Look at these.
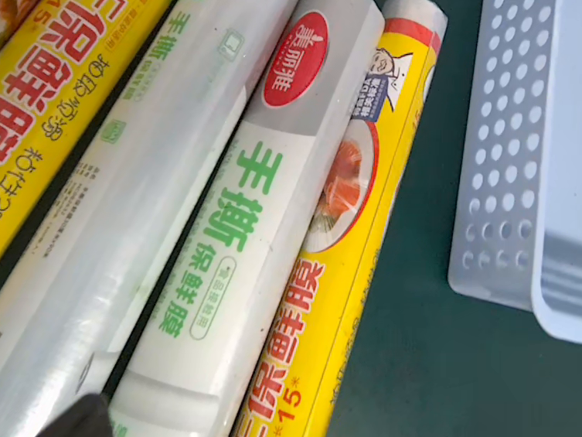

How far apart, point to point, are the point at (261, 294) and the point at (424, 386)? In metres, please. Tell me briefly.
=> Somewhere around 0.133 m.
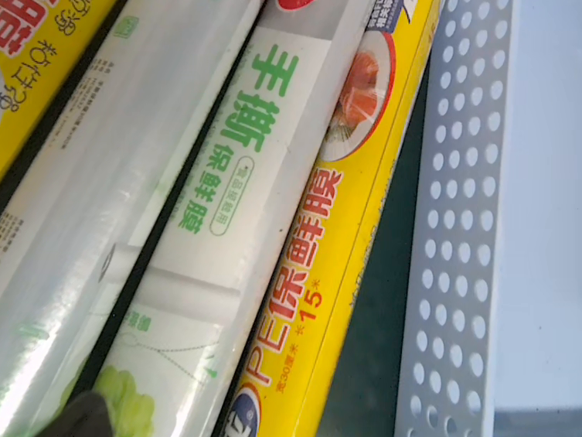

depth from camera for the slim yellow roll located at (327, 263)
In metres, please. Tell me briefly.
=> 0.238 m from the camera.
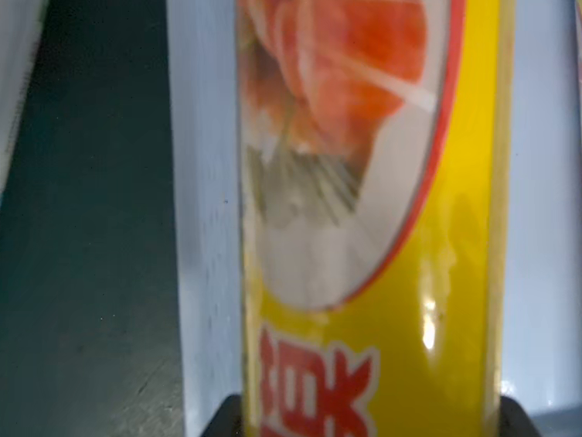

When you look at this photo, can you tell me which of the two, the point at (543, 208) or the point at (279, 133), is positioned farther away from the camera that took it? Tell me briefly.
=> The point at (543, 208) is farther.
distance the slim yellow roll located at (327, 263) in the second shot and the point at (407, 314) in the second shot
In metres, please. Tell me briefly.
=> About 0.084 m apart.
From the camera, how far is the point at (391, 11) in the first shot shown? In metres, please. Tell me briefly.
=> It's about 0.274 m away.
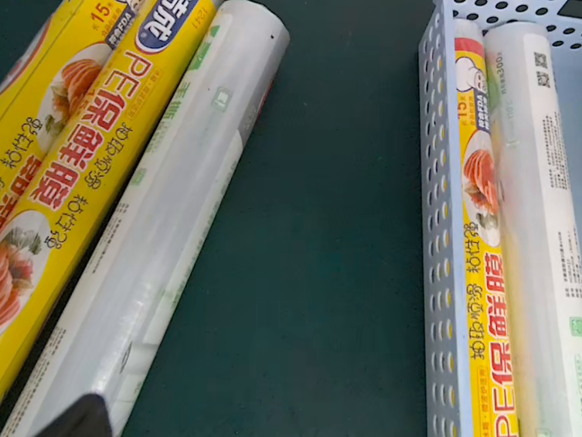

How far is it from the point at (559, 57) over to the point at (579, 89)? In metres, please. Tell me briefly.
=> Roughly 0.029 m in a straight line.
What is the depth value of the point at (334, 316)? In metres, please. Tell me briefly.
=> About 0.322 m.
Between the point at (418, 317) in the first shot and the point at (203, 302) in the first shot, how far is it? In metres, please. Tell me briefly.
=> It's about 0.140 m.
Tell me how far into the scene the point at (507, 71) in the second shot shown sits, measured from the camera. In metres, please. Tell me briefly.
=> About 0.230 m from the camera.
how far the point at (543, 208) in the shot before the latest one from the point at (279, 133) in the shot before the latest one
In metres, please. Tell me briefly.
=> About 0.227 m apart.
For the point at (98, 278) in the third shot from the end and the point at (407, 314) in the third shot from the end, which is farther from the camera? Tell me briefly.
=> the point at (407, 314) in the third shot from the end
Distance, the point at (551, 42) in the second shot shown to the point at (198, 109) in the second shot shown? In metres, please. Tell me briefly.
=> approx 0.260 m
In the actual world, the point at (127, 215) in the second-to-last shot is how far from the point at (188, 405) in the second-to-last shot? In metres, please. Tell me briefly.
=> The distance is about 0.099 m.
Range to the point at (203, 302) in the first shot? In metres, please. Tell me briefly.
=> It's about 0.224 m away.
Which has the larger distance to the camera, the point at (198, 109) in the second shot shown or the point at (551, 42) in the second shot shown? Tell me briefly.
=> The more distant is the point at (551, 42) in the second shot shown.
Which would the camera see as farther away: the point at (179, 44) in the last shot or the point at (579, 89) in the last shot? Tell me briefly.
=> the point at (579, 89) in the last shot
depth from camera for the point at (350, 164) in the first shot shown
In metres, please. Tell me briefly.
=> Depth: 0.260 m.
